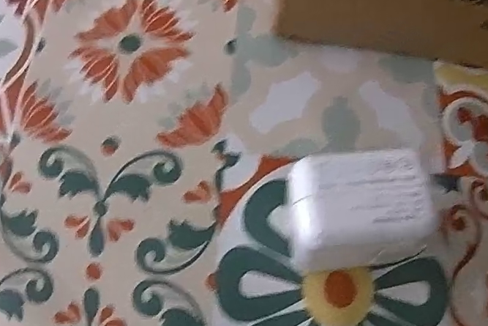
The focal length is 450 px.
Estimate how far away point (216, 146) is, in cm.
17.3
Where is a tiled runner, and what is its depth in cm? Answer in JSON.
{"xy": [69, 119], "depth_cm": 17.2}
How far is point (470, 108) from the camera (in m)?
0.184
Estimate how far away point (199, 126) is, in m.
0.175
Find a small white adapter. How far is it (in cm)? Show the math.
Position in the image: (361, 209)
Edges: (290, 215), (433, 201)
Apparent span = √((433 - 290)² + (215 - 201)²) = 144 px
Real span ≈ 4.2 cm
Depth = focal length · real span / apparent span = 450 · 4.2 / 144 = 13.1 cm
